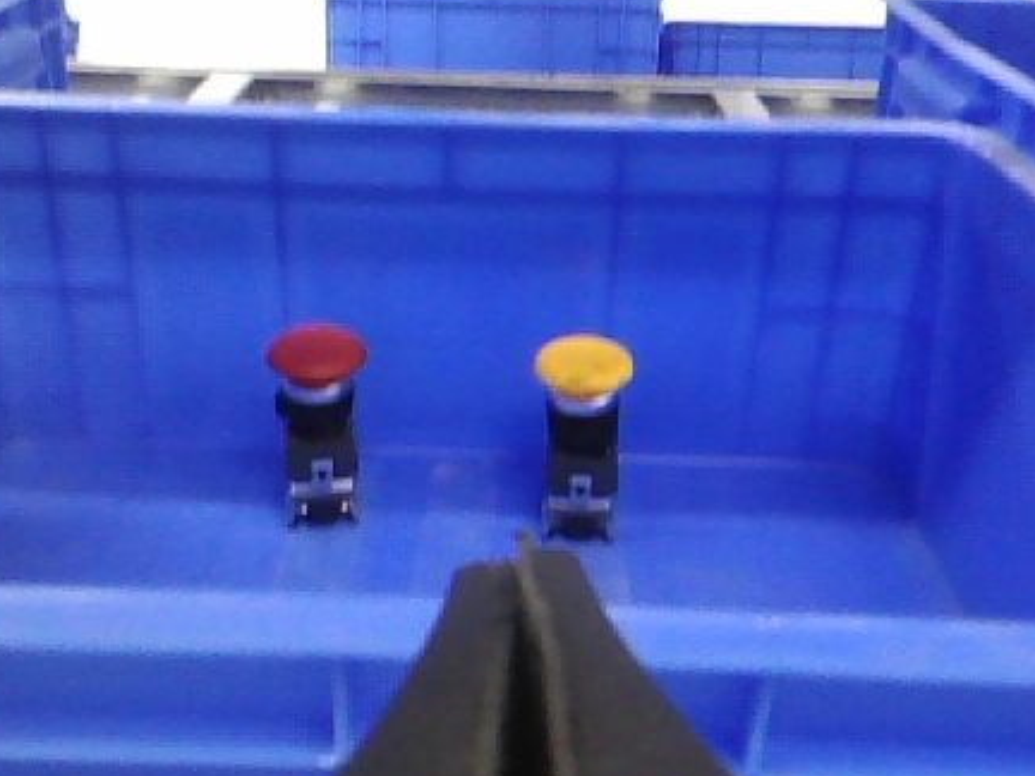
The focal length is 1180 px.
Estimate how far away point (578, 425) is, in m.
0.458
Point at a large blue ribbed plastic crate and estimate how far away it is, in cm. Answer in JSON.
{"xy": [937, 559], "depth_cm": 47.1}
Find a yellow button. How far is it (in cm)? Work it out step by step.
Location: (585, 367)
Opposite edges: (535, 366), (633, 366)
Size in the image = 633 - 535 = 98 px
Actual size: about 3.8 cm
Depth = focal length * actual size / size in the image = 1180 * 3.8 / 98 = 45.8 cm
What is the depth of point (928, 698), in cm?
19.4
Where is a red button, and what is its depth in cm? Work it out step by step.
Location: (319, 355)
Opposite edges: (267, 355), (367, 355)
Size in the image = 367 - 267 = 100 px
Actual size: about 3.9 cm
Depth = focal length * actual size / size in the image = 1180 * 3.9 / 100 = 46.0 cm
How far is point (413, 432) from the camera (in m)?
0.531
